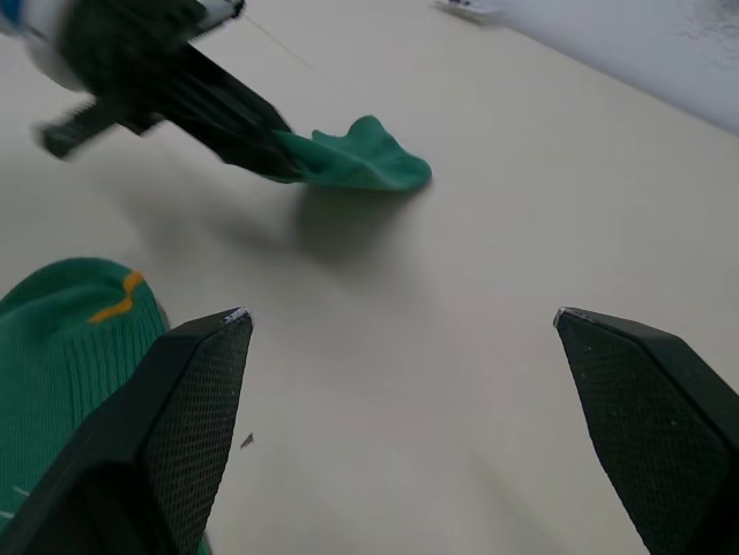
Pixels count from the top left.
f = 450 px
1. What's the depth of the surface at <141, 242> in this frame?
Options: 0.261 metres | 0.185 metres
0.261 metres
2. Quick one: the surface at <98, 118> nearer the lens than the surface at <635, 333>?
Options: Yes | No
No
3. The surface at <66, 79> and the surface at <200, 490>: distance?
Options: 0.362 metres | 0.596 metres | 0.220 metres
0.220 metres
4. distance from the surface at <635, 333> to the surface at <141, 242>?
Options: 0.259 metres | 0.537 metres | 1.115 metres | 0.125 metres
0.259 metres
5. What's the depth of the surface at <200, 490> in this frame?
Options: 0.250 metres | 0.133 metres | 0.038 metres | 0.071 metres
0.071 metres
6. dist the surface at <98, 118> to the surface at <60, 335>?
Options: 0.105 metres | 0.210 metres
0.105 metres
